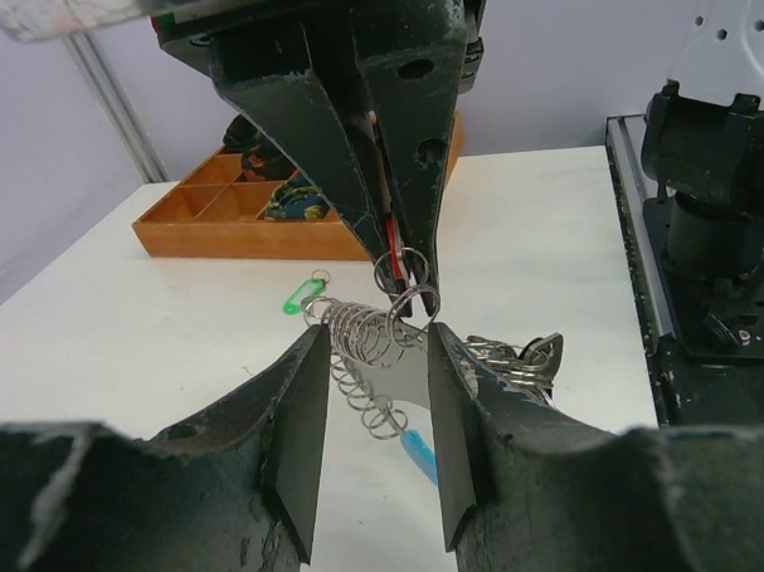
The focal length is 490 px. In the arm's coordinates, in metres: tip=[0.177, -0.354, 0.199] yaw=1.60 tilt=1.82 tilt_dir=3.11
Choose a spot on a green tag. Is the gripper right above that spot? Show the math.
Green tag: pixel (315, 286)
Spot straight below the gripper: (377, 332)
Error right in the image: about -0.109 m
Error up in the image: about 0.274 m
Image right, in the arm's axes = (cos(yaw), sin(yaw)) = (cos(1.60), sin(1.60)) = (-0.029, 1.000)
Image up, in the arm's axes = (-sin(yaw), cos(yaw)) = (-1.000, -0.029)
Move = error right * image right + error up * image up = -0.109 * (-0.029, 1.000) + 0.274 * (-1.000, -0.029) = (-0.271, -0.117) m
New position = tip + move = (0.177, -0.354) + (-0.271, -0.117) = (-0.094, -0.471) m
Length of the move = sqrt((-0.271)^2 + (-0.117)^2) = 0.295 m
Lined up (within 0.02 m)? 0.295 >= 0.02, so no
